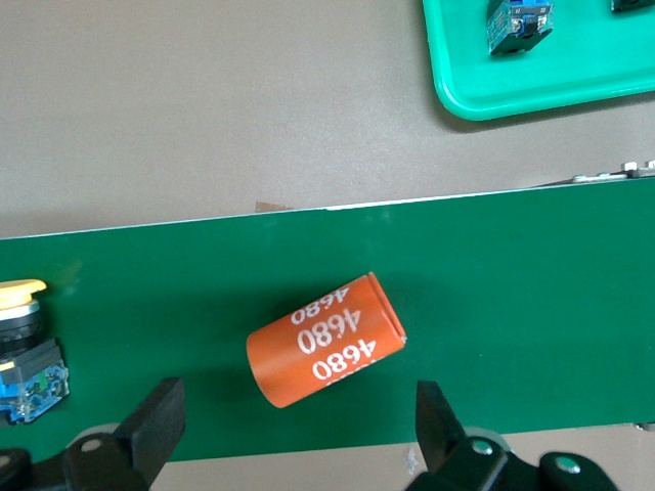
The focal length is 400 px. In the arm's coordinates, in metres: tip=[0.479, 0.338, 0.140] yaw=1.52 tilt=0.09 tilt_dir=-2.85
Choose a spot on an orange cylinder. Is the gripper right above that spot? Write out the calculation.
Orange cylinder: at (344, 331)
Spot straight below the gripper: (308, 371)
Offset right in the image ≈ 0.017 m
Offset up in the image ≈ 0.020 m
Image right, in the arm's axes = (cos(yaw), sin(yaw)) = (cos(1.52), sin(1.52)) = (0.051, 0.999)
Image up, in the arm's axes = (-sin(yaw), cos(yaw)) = (-0.999, 0.051)
Move = offset right × image right + offset up × image up = 0.017 × (0.051, 0.999) + 0.020 × (-0.999, 0.051) = (-0.019, 0.018) m
Goal = tip + move = (0.479, 0.338) + (-0.019, 0.018) = (0.460, 0.356) m
Length of the move = √((-0.019)² + 0.018²) = 0.026 m
Lined up (within 0.02 m)? 0.026 ≥ 0.02, so no
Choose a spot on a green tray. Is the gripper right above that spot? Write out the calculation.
Green tray: at (597, 56)
Spot straight below the gripper: (308, 371)
Offset right in the image ≈ 0.210 m
Offset up in the image ≈ 0.195 m
Image right, in the arm's axes = (cos(yaw), sin(yaw)) = (cos(1.52), sin(1.52)) = (0.051, 0.999)
Image up, in the arm's axes = (-sin(yaw), cos(yaw)) = (-0.999, 0.051)
Move = offset right × image right + offset up × image up = 0.210 × (0.051, 0.999) + 0.195 × (-0.999, 0.051) = (-0.184, 0.220) m
Goal = tip + move = (0.479, 0.338) + (-0.184, 0.220) = (0.295, 0.558) m
Length of the move = √((-0.184)² + 0.220²) = 0.287 m
Lined up (within 0.02 m)? 0.287 ≥ 0.02, so no
